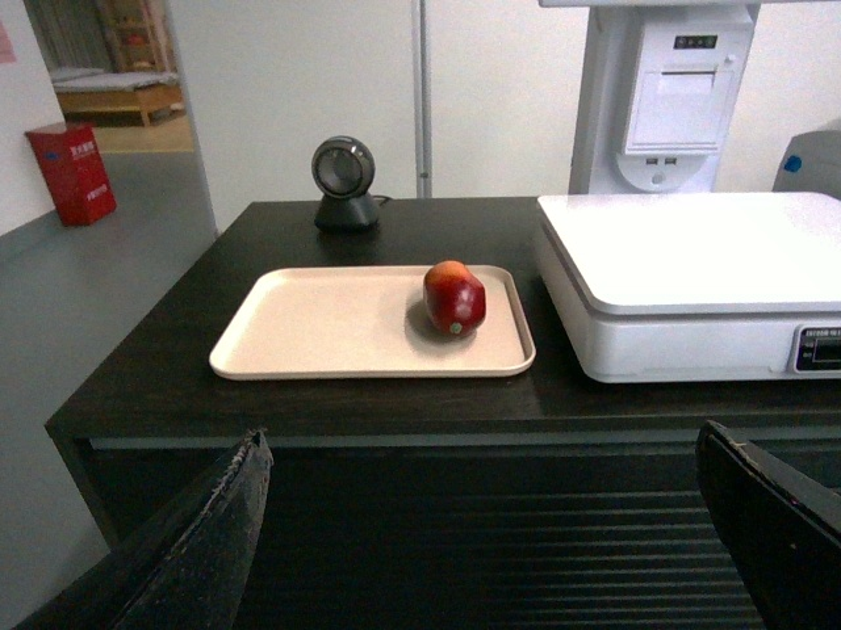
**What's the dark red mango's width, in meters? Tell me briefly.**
I'd put it at 0.061 metres.

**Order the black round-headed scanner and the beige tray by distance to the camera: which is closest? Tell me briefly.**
The beige tray, by the look of it.

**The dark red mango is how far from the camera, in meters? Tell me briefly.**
I'd say 0.499 metres.

